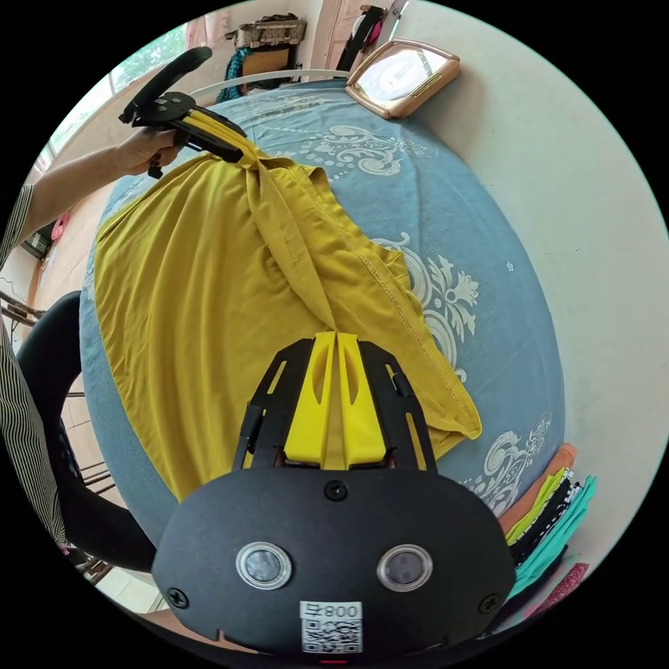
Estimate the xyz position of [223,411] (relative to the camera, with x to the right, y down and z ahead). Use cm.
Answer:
(-13.2, 8.3, 19.4)

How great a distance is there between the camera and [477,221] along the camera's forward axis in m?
0.32

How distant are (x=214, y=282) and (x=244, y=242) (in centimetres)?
6.9

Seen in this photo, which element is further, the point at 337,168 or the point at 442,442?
the point at 337,168

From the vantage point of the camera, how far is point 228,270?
0.717 feet

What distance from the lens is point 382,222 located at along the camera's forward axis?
0.28 metres

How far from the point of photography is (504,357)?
275 mm

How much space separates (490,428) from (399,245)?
0.34 metres

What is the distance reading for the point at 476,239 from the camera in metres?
0.30

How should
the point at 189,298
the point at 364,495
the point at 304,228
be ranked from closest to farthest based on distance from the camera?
1. the point at 364,495
2. the point at 189,298
3. the point at 304,228

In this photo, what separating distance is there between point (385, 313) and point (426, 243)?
0.516ft

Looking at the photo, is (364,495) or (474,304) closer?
(364,495)

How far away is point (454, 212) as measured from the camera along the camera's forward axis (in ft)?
1.01

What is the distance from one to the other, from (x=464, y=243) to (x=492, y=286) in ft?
0.32

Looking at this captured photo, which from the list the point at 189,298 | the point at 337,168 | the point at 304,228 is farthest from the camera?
the point at 337,168

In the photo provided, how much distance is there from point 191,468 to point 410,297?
36.9 cm

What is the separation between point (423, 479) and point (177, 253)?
343 mm

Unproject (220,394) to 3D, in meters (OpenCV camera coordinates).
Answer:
(-0.135, 0.062, 0.197)

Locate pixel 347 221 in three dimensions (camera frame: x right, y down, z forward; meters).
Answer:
(0.015, -0.177, 0.264)

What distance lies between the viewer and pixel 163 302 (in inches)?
7.53

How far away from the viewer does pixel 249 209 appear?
23.9 cm

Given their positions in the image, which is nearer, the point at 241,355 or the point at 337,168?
the point at 241,355

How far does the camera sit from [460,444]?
24.2 centimetres
